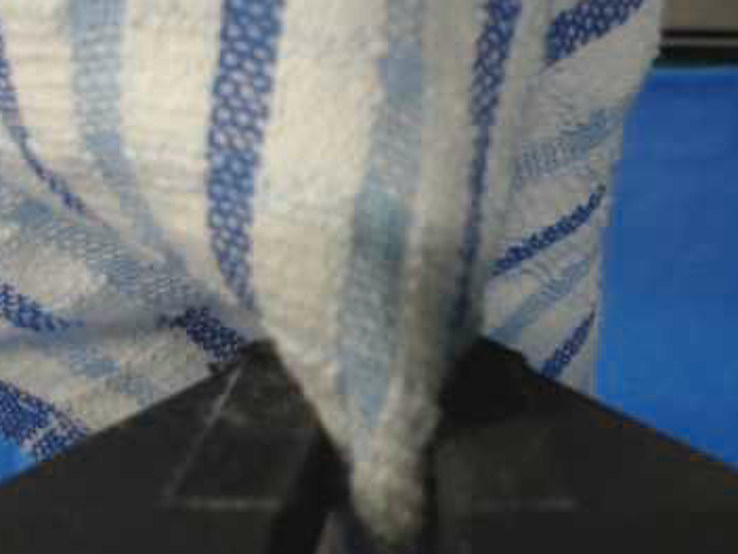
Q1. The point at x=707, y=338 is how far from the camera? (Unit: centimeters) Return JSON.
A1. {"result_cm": 47.9}

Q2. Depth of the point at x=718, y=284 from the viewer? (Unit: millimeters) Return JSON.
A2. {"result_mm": 499}

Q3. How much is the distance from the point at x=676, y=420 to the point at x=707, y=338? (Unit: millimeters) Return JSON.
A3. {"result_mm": 41}

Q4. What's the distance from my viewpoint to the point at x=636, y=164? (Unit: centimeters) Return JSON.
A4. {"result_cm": 54.6}

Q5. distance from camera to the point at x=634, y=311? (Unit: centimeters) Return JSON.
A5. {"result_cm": 48.7}

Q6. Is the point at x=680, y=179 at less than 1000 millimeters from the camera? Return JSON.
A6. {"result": true}

